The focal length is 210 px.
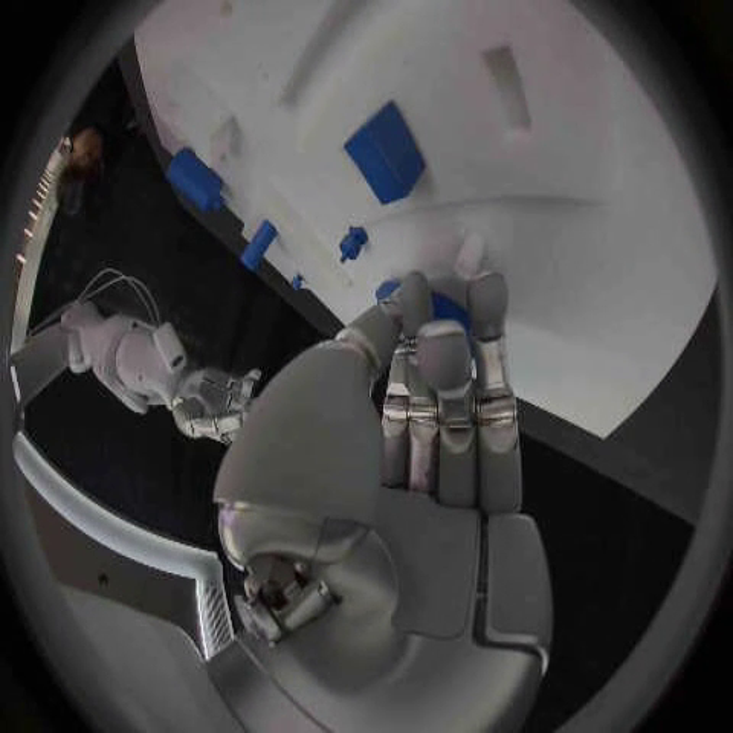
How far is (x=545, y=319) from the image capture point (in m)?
0.081

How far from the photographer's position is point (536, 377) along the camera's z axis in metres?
0.122

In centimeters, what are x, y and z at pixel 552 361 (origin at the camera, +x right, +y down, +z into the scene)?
(11.3, -0.3, 9.7)

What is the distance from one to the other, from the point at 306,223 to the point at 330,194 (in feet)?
0.178

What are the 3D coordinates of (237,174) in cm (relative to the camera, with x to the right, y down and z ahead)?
(-11.9, -13.8, 13.1)

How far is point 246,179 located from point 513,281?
0.689 feet

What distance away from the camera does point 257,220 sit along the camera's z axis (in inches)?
6.71

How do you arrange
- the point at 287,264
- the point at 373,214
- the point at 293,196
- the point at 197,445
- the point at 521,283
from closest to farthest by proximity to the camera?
the point at 521,283
the point at 373,214
the point at 293,196
the point at 287,264
the point at 197,445

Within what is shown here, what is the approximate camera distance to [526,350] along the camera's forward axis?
10.9cm

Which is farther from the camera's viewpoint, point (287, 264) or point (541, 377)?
point (287, 264)

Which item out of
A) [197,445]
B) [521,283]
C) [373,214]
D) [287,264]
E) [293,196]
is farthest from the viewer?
[197,445]

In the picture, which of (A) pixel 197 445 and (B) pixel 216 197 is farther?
(A) pixel 197 445

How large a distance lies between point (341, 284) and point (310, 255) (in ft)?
0.142

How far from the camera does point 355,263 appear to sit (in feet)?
0.536

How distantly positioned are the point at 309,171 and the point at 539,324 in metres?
0.146

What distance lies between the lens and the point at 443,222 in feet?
0.266

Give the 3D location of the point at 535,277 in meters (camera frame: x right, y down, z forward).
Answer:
(0.072, -0.031, 0.069)

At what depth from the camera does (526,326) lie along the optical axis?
9.5 cm

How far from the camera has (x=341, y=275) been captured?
190 millimetres

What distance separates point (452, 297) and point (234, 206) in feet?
0.880

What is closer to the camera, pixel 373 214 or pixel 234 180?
pixel 373 214

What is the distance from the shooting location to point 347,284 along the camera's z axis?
0.669 ft

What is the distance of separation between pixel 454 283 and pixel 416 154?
0.068 m
